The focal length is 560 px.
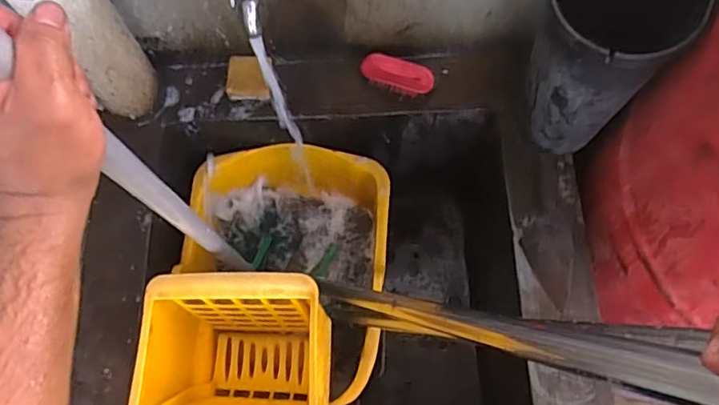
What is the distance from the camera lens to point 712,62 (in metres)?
0.651

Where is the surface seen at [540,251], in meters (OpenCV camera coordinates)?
(0.292, 0.080, 0.907)

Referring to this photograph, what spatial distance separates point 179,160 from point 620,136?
800 mm

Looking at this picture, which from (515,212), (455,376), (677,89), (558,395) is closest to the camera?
(677,89)

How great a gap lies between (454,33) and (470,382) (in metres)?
0.770

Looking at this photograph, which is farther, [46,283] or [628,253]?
[628,253]

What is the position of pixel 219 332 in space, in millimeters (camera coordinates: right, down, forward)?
(-232, 216, 931)

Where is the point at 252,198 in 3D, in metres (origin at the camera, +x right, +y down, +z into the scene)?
(-0.232, -0.010, 1.216)

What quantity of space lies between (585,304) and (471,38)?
1.694ft

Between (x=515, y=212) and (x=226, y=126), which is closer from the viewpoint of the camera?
(x=515, y=212)

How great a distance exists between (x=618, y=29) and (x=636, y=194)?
247 millimetres

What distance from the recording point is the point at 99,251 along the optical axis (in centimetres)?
93.3

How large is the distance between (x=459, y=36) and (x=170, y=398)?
784mm

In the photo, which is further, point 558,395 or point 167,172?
point 167,172

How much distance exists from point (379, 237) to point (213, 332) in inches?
13.22

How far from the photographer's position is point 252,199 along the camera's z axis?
3.990 ft

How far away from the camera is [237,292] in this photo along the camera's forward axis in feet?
2.452

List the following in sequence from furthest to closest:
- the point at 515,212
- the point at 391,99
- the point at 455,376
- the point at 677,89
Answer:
1. the point at 455,376
2. the point at 391,99
3. the point at 515,212
4. the point at 677,89

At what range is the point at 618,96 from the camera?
78.6 centimetres

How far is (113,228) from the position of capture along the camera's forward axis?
3.123ft

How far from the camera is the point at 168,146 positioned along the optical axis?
3.582 ft

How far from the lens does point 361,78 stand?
107.0 centimetres

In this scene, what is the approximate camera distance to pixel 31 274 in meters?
0.292
